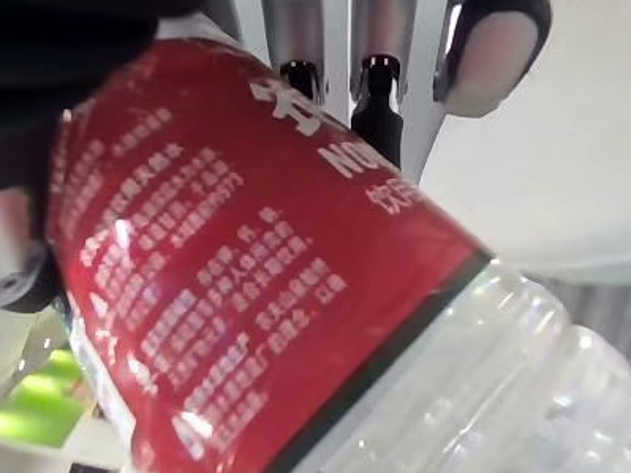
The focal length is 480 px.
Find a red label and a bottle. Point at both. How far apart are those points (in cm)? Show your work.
Red label: at (247, 252), depth ≈ 6.4 cm
Bottle: at (331, 383), depth ≈ 5.7 cm
Difference across the image ≈ 1.8 cm
Depth difference = 6.4 - 5.7 = 0.7 cm
Distance = sqrt(difference across the image^2 + depth difference^2) = sqrt(1.8^2 + 0.7^2) = 1.9 cm
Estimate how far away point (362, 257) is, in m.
0.06
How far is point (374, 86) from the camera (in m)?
0.13
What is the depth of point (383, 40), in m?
0.12
